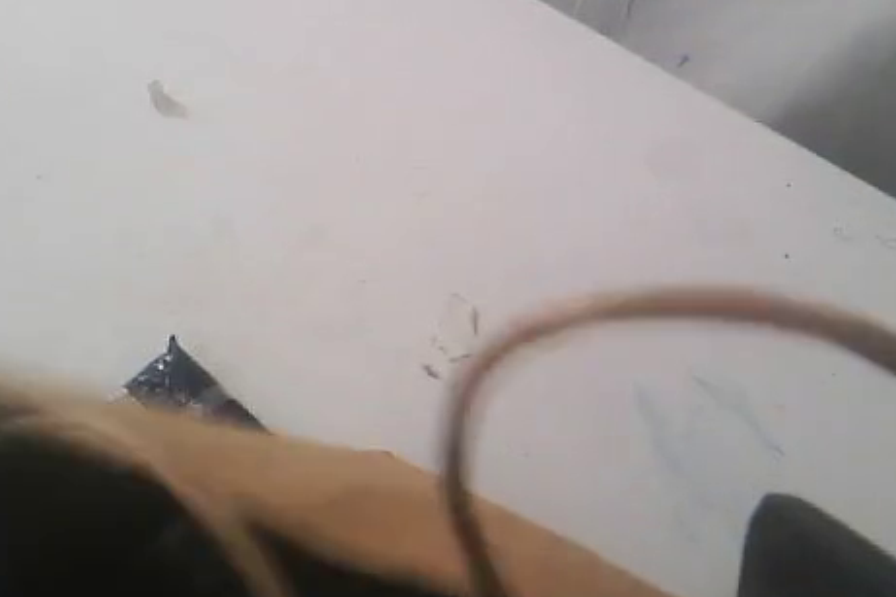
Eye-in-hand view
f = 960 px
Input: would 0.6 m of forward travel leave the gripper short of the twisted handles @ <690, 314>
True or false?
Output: false
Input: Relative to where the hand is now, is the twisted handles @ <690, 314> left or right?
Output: right
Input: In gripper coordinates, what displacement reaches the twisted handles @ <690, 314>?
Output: 0.159 m to the right, 0.102 m down, 0.341 m forward
